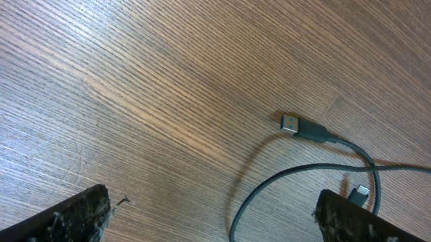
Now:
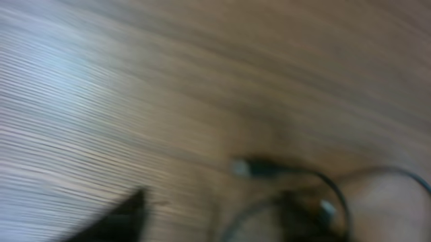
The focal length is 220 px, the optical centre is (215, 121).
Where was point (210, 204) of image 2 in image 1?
[245, 152]
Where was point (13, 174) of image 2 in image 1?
[55, 66]
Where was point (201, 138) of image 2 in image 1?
[255, 79]
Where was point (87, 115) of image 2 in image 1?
[142, 20]
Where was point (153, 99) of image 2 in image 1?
[216, 21]
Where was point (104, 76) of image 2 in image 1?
out of view
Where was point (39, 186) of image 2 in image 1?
[79, 86]
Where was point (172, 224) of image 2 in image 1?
[203, 162]
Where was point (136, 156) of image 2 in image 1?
[183, 81]
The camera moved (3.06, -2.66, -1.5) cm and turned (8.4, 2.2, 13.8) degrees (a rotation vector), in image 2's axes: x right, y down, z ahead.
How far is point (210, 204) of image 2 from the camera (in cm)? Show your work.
Match in image 1: (245, 152)
Lens distortion: small
Without the rotation = (245, 152) rotated by (-8.4, -2.2, -13.8) degrees = (248, 178)
Disparity in x = 248 - 210 = 38 px
Pixels from centre = 248 - 215 = 33 px
Depth = (focal length · move right - pixels from centre · move ahead) / disparity = (220 · 3.06 - 33 · (-1.5)) / 38 = (673.2 - (-49.5)) / 38 = 722.7 / 38 = 19.0 cm
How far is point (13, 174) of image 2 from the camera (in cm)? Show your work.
Match in image 1: (55, 66)
Lens distortion: small
Without the rotation = (55, 66) rotated by (-8.4, -2.2, -13.8) degrees = (39, 139)
Disparity in y = 139 - 174 = -35 px
Pixels from centre = 139 - 121 = 18 px
Depth = (focal length · move down - pixels from centre · move ahead) / disparity = (220 · (-2.66) - 18 · (-1.5)) / (-35) = (-585.2 - (-27)) / (-35) = -558.2 / (-35) = 15.9 cm
